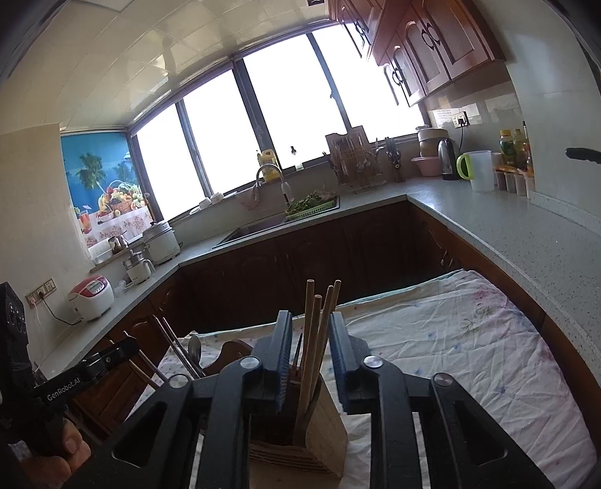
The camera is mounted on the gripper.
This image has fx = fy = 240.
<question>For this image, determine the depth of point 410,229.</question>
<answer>1.092 metres</answer>
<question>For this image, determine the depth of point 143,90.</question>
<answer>1.370 metres</answer>
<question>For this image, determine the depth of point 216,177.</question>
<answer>1.953 metres</answer>
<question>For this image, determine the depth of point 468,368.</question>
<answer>0.229 metres</answer>
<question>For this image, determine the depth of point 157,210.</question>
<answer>2.089 metres</answer>
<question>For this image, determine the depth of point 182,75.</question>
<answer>1.506 metres</answer>
